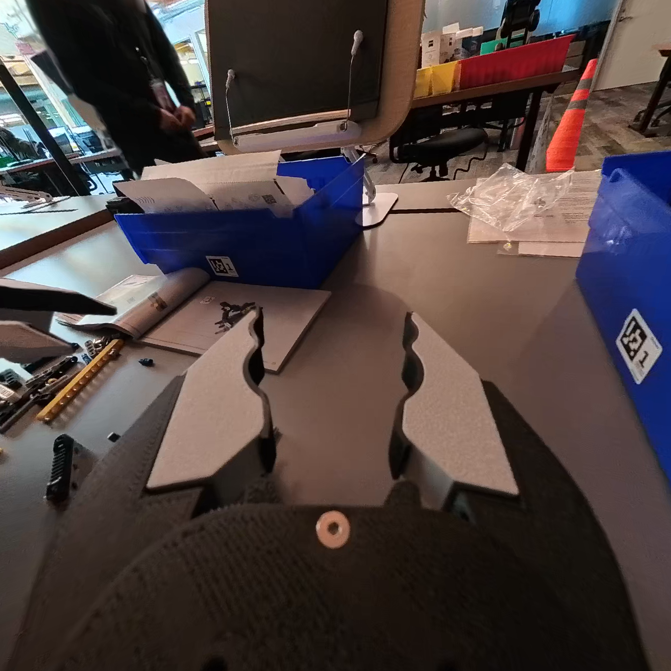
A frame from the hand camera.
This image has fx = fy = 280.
Prompt: What depth would a depth sensor at the camera report for point (272, 376)?
[A] 9.3 centimetres
[B] 40.4 centimetres
[C] 15.2 centimetres
[D] 24.8 centimetres
Response: [D]

Prompt: So how far away from us is point (392, 106) in this picture?
[A] 70.0 centimetres
[B] 16.4 centimetres
[C] 144.6 centimetres
[D] 33.9 centimetres
Response: [D]

Prompt: Find the distance between point (375, 430) and the camera.
[A] 28.2 centimetres
[B] 19.4 centimetres
Response: [B]

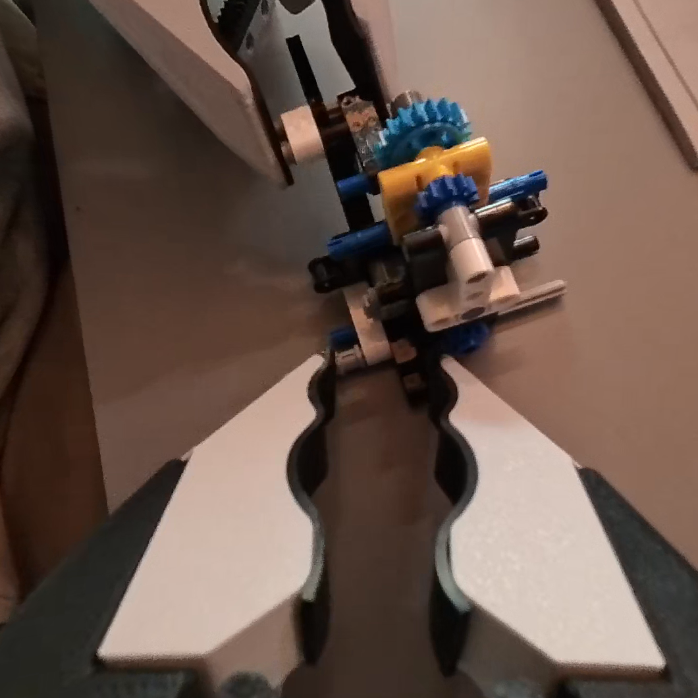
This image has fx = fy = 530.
Prompt: What depth would a depth sensor at the camera report for point (425, 436)?
[A] 15.1 centimetres
[B] 6.9 centimetres
Response: [A]

Prompt: So how far away from us is point (607, 610) in this picture?
[A] 10.9 centimetres
[B] 6.3 centimetres
[C] 3.6 centimetres
Response: [B]

Prompt: Find the distance between point (542, 568) and the camera.
[A] 7.0 centimetres
[B] 12.3 centimetres
[C] 21.8 centimetres
Response: [A]

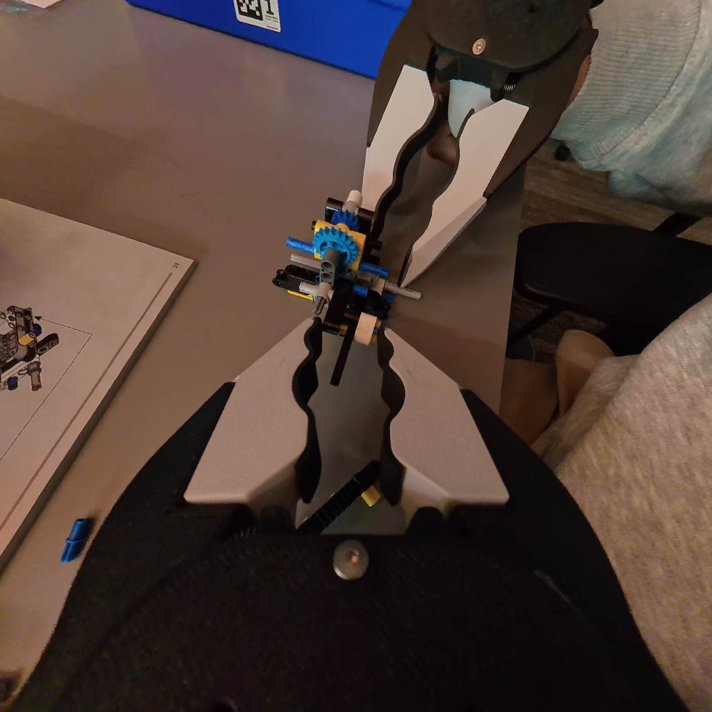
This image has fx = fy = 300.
Prompt: What depth would a depth sensor at the camera report for point (114, 462)?
[A] 21.1 centimetres
[B] 31.4 centimetres
[C] 14.2 centimetres
Response: [C]

Prompt: So how far away from us is point (139, 560) in this picture?
[A] 23.6 centimetres
[B] 2.5 centimetres
[C] 5.3 centimetres
[D] 11.2 centimetres
Response: [C]

Prompt: Find the distance between point (580, 31) and the camera.
[A] 20.5 centimetres
[B] 12.9 centimetres
Response: [B]

